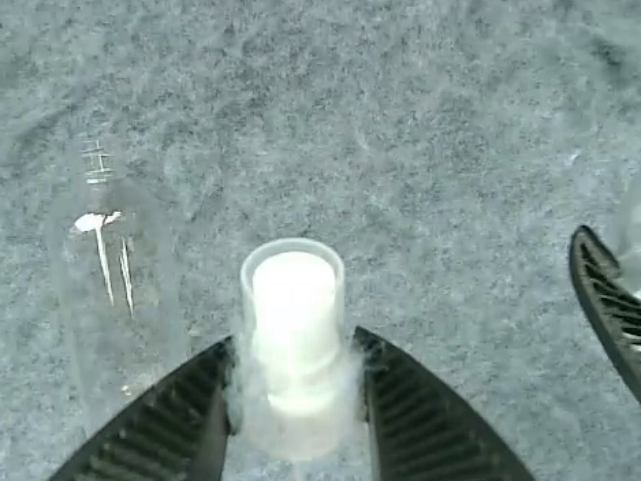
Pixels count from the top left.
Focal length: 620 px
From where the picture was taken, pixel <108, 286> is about 9.5 in away.
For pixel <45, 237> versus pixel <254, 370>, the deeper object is pixel <45, 237>.
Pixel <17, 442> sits 10.0 in from the camera.
